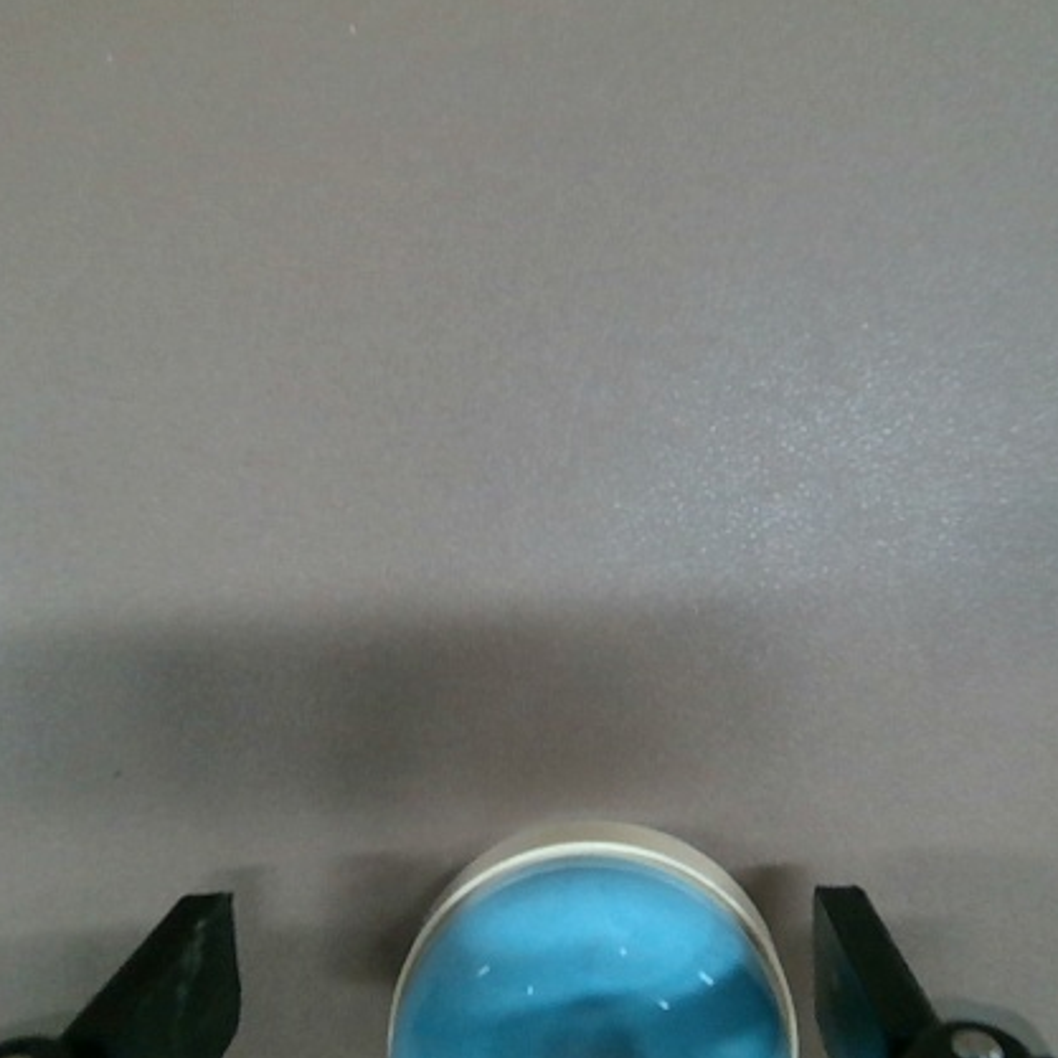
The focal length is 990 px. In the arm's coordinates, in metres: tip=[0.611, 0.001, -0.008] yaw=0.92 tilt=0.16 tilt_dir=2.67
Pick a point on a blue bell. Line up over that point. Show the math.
Blue bell: at (592, 990)
Spot straight below the gripper: (524, 909)
Gap right in the image ≈ 0.012 m
Gap up in the image ≈ 0.000 m
Image right, in the arm's axes = (cos(yaw), sin(yaw)) = (cos(0.92), sin(0.92)) = (0.606, 0.796)
Image up, in the arm's axes = (-sin(yaw), cos(yaw)) = (-0.796, 0.606)
Move = gap right * image right + gap up * image up = 0.012 * (0.606, 0.796) + 0.000 * (-0.796, 0.606) = (0.007, 0.010) m
Goal = tip + move = (0.611, 0.001) + (0.007, 0.010) = (0.618, 0.011) m
Distance to move = sqrt(0.007^2 + 0.010^2) = 0.012 m
Already lined up (within 0.02 m)? 0.012 < 0.02, so yes
